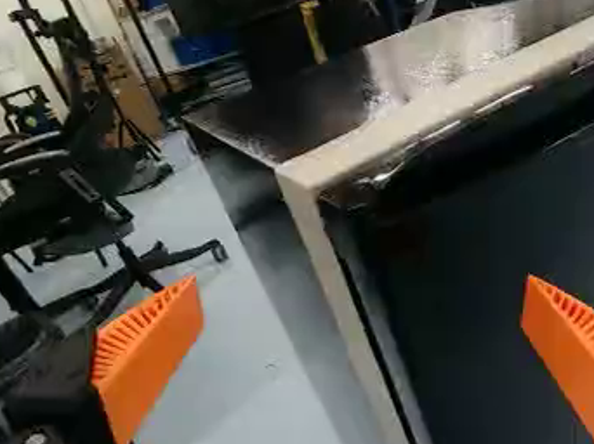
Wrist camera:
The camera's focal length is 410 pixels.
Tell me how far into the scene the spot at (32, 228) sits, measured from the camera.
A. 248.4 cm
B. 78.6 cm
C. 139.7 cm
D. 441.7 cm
C.
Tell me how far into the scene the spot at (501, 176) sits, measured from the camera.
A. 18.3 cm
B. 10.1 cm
A.
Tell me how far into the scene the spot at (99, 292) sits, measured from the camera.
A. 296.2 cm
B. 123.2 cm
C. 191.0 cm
C.
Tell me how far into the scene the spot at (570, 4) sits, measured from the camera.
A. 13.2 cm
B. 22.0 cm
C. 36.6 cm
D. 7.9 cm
C.
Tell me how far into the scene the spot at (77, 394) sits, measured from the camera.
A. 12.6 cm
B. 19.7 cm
A.
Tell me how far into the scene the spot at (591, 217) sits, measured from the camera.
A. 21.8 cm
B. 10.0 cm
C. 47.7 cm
A.
